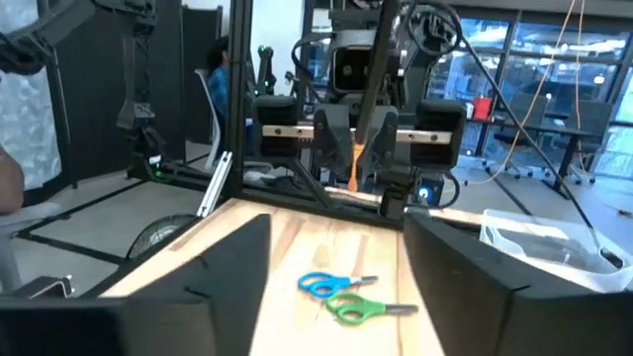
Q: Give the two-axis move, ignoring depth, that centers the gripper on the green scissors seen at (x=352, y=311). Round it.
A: right 4 centimeters / down 26 centimeters
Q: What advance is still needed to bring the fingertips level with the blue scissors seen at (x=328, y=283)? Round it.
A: approx. 29 centimeters
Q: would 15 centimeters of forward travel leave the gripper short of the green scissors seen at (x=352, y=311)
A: yes
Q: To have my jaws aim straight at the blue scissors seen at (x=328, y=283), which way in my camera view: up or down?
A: down
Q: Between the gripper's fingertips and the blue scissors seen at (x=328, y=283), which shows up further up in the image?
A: the gripper's fingertips
